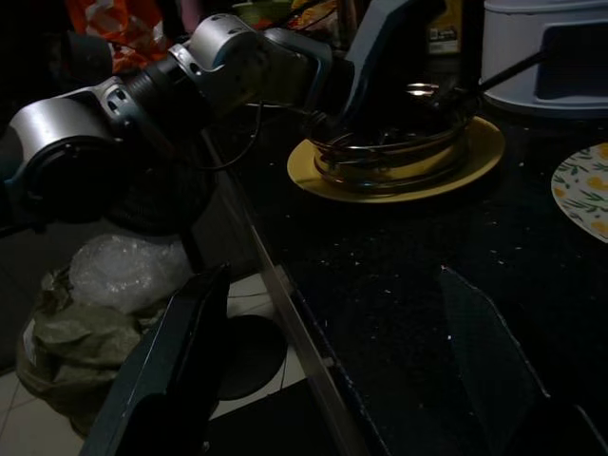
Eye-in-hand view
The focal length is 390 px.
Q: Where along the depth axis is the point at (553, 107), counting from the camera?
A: 0.406 m
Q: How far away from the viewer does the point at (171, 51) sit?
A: 0.270 m
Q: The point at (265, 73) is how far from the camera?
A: 0.284 m
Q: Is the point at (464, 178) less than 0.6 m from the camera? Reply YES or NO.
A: YES
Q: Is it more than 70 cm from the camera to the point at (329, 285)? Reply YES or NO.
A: NO
